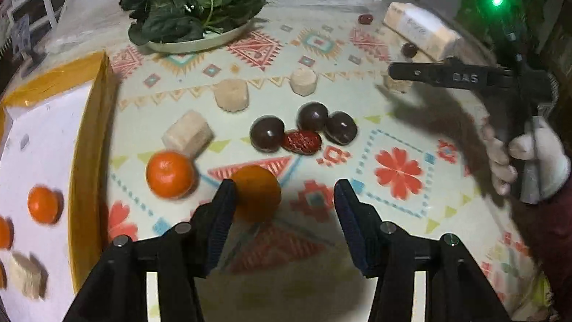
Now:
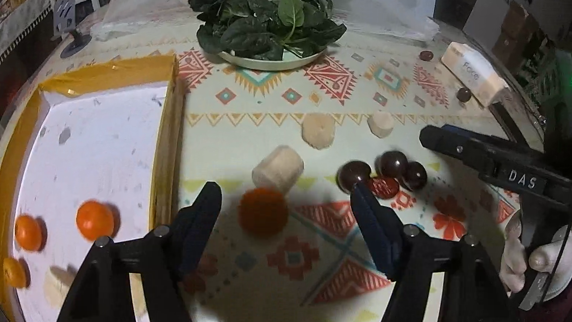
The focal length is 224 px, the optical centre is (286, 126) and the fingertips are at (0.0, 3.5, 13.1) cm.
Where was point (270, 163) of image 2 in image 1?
[174, 127]
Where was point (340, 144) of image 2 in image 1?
[257, 106]
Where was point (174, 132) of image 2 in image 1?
[102, 119]
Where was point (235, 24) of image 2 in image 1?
[154, 13]
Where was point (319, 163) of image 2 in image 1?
[234, 126]
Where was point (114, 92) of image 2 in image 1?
[61, 95]
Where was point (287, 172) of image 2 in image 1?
[190, 134]
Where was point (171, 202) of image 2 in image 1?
[98, 179]
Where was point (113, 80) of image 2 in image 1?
[59, 85]
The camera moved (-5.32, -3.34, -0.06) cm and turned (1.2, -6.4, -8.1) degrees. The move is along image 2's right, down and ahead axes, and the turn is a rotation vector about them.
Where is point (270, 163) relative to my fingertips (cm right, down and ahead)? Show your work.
Same point in image 1: (174, 127)
Lens distortion: too large to triangulate
Estimated depth: about 15.8 cm
Right of the camera = (x - centre x) * depth / focal length = (270 - 286) * 15.8 / 224 = -1.1 cm
Down from the camera = (y - centre y) * depth / focal length = (163 - 126) * 15.8 / 224 = 2.6 cm
From the fingertips = (right, down, depth) - fingertips = (-1.1, 2.6, 15.8) - (0.0, 3.5, 13.1) = (-1.1, -0.9, 2.7) cm
Between the fingers? no
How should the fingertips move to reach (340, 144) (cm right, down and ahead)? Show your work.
Same point in image 1: (257, 106)
Lens distortion: small
Corrected for the turn = (257, 106) rotated by (-1.2, 6.4, 8.1) degrees = (285, 109)
Disparity in x = 285 - 340 = -55 px
Pixels from centre = 285 - 286 = -1 px
Depth = (focal length * move right - pixels from centre * move ahead) / disparity = (224 * (-5.32) - (-1) * (-0.06)) / (-55) = (-1191.68 - 0.06) / (-55) = -1191.74 / (-55) = 21.7 cm
Right of the camera = (x - centre x) * depth / focal length = (340 - 286) * 21.7 / 224 = 5.2 cm
Down from the camera = (y - centre y) * depth / focal length = (144 - 126) * 21.7 / 224 = 1.7 cm
From the fingertips = (right, down, depth) - fingertips = (5.2, 1.7, 21.7) - (0.0, 3.5, 13.1) = (5.2, -1.8, 8.6) cm
Between the fingers? no
